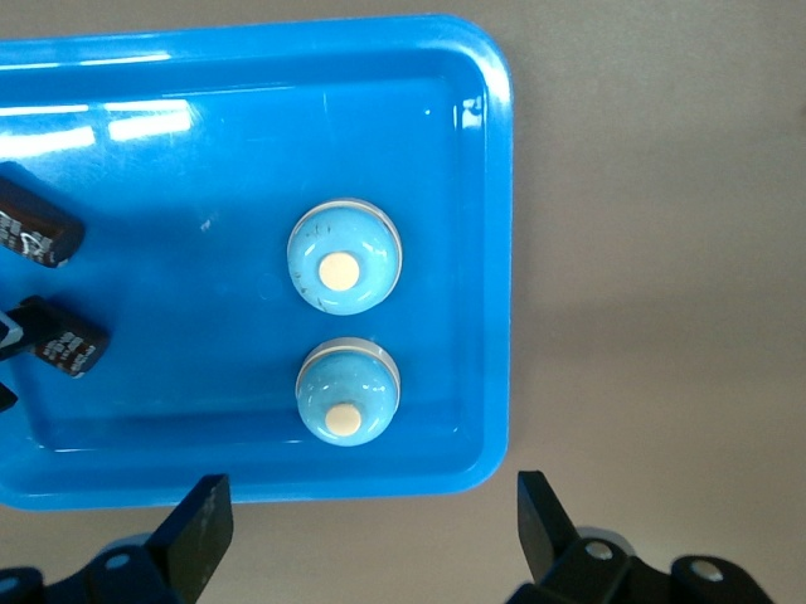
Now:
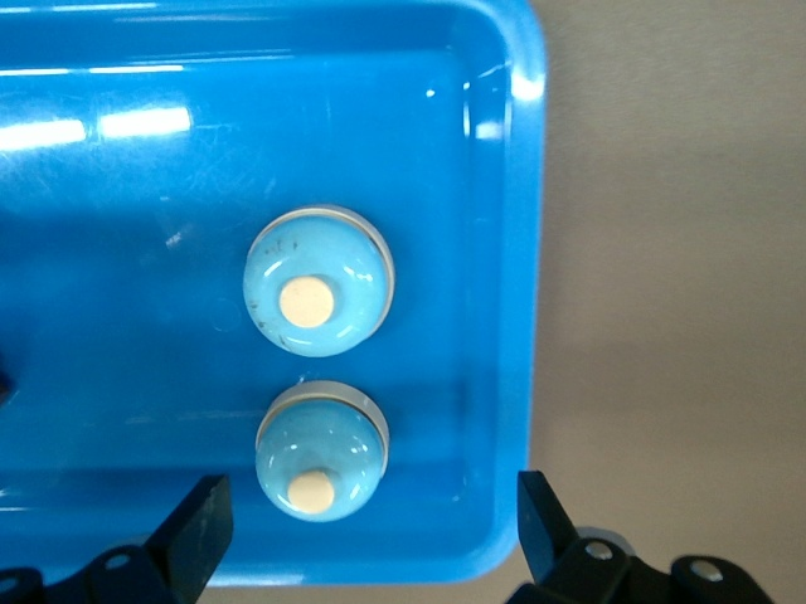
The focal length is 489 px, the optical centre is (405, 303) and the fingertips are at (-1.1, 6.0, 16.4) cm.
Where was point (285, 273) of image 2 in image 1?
[322, 250]
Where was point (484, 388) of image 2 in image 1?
[474, 340]
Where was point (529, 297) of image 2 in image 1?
[505, 265]
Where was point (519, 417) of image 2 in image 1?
[501, 359]
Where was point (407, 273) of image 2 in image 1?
[411, 250]
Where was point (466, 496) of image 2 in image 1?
[462, 427]
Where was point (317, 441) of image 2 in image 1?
[346, 381]
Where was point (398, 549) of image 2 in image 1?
[409, 468]
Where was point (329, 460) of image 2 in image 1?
[356, 395]
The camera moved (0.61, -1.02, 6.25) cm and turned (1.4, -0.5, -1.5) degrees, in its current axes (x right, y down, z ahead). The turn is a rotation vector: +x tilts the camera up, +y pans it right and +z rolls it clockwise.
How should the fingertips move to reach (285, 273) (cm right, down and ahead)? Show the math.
Same point in image 1: (322, 250)
Lens distortion: small
With the camera's turn undone = (322, 250) rotated by (-1.4, 0.5, 1.5) degrees = (328, 260)
Shift in x = 328 − 285 = 43 px
Pixels from centre = 328 − 405 = -77 px
Depth = (focal length × move right − pixels from centre × move ahead) / shift = (489 × 0.61 − (-77) × 6.25) / 43 = (298.29 − (-481.25)) / 43 = 779.54 / 43 = 18.1 cm
Right of the camera = (x − centre x) × depth / focal length = (285 − 405) × 18.1 / 489 = -4.4 cm
Down from the camera = (y − centre y) × depth / focal length = (273 − 303) × 18.1 / 489 = -1.1 cm
Offset = (right, down, depth) − fingertips = (-4.4, -1.1, 18.1) − (-1.1, 6.0, 16.4) = (-3.3, -7.1, 1.7) cm
Would closing now pinch that exact spot? no
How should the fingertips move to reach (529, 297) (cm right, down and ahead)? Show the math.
Same point in image 1: (505, 265)
Lens distortion: small
With the camera's turn undone = (505, 265) rotated by (-1.4, 0.5, 1.5) degrees = (510, 280)
Shift in x = 510 − 529 = -19 px
Pixels from centre = 510 − 405 = 105 px
Depth = (focal length × move right − pixels from centre × move ahead) / shift = (489 × 0.61 − 105 × 6.25) / (-19) = (298.29 − 656.25) / (-19) = -357.96 / (-19) = 18.8 cm
Right of the camera = (x − centre x) × depth / focal length = (529 − 405) × 18.8 / 489 = 4.8 cm
Down from the camera = (y − centre y) × depth / focal length = (297 − 303) × 18.8 / 489 = -0.2 cm
Offset = (right, down, depth) − fingertips = (4.8, -0.2, 18.8) − (-1.1, 6.0, 16.4) = (5.9, -6.2, 2.4) cm
Would closing now pinch that exact spot? no
